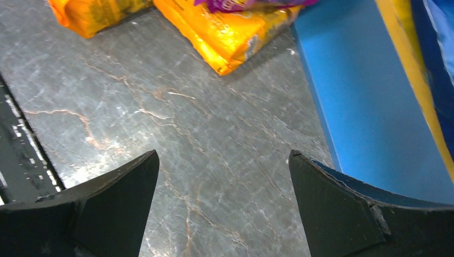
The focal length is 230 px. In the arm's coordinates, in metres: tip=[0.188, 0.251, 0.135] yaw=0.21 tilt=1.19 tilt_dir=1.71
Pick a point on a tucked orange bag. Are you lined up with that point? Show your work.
Tucked orange bag: at (85, 16)
Spot straight below the gripper: (205, 174)
Error right in the image: about -0.142 m
Error up in the image: about 0.167 m
Image right, in the arm's axes = (cos(yaw), sin(yaw)) = (cos(0.21), sin(0.21)) = (0.978, 0.208)
Image up, in the arm's axes = (-sin(yaw), cos(yaw)) = (-0.208, 0.978)
Move = error right * image right + error up * image up = -0.142 * (0.978, 0.208) + 0.167 * (-0.208, 0.978) = (-0.174, 0.134) m
Target = tip + move = (0.188, 0.251) + (-0.174, 0.134) = (0.014, 0.385) m
Length of the move = sqrt((-0.174)^2 + 0.134^2) = 0.220 m
Lined up (within 0.02 m)? 0.220 >= 0.02, so no
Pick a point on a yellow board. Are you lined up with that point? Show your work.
Yellow board: at (407, 42)
Spot straight below the gripper: (205, 174)
Error right in the image: about 0.144 m
Error up in the image: about 0.091 m
Image right, in the arm's axes = (cos(yaw), sin(yaw)) = (cos(0.21), sin(0.21)) = (0.978, 0.208)
Image up, in the arm's axes = (-sin(yaw), cos(yaw)) = (-0.208, 0.978)
Move = error right * image right + error up * image up = 0.144 * (0.978, 0.208) + 0.091 * (-0.208, 0.978) = (0.122, 0.119) m
Target = tip + move = (0.188, 0.251) + (0.122, 0.119) = (0.310, 0.370) m
Length of the move = sqrt(0.122^2 + 0.119^2) = 0.170 m
Lined up (within 0.02 m)? 0.170 >= 0.02, so no
